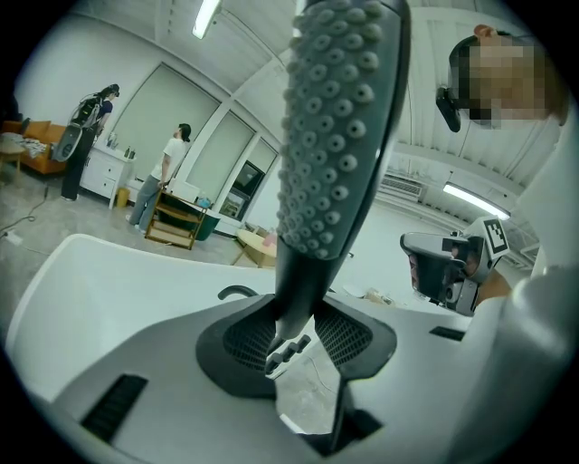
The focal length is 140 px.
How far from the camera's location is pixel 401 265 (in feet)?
8.027

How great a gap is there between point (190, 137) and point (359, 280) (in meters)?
4.578

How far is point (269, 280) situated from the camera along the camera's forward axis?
4.001 ft

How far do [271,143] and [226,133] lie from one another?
1.134m

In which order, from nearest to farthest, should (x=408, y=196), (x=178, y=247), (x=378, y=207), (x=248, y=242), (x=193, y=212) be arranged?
(x=248, y=242) → (x=178, y=247) → (x=193, y=212) → (x=408, y=196) → (x=378, y=207)

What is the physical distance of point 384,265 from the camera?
2651 mm

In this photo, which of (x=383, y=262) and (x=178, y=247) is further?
(x=383, y=262)

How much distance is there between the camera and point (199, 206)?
64.81 inches

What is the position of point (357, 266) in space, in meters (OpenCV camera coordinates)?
(1.557, 0.874, 2.949)

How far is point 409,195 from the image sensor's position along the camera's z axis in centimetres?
211.4

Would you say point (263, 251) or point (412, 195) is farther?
point (412, 195)

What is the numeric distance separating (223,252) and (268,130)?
2906 millimetres

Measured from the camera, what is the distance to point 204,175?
2.446 metres

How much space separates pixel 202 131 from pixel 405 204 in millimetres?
4143

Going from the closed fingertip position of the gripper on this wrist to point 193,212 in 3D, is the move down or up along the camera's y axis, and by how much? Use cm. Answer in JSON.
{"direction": "up", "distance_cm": 31.5}

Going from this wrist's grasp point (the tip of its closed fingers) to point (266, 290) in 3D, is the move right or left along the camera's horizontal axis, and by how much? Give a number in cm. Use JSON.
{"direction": "left", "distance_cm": 23.8}

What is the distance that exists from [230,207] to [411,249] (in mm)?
3494

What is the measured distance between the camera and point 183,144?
1258mm

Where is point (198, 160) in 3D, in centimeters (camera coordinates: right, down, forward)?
(-182.4, -135.5, 223.5)

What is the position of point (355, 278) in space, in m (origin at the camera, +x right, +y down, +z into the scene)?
(1.503, 1.141, 2.896)

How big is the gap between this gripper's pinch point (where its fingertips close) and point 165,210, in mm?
2033

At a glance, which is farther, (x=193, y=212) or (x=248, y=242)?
(x=193, y=212)

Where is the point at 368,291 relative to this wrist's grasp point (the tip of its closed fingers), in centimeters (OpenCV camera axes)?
(165.5, 127.5, 244.9)

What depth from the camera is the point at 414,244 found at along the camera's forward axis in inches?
6.22

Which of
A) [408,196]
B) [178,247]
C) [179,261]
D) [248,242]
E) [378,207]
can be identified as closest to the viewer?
[179,261]

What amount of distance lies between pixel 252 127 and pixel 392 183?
3184mm

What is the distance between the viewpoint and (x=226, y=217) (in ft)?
10.094
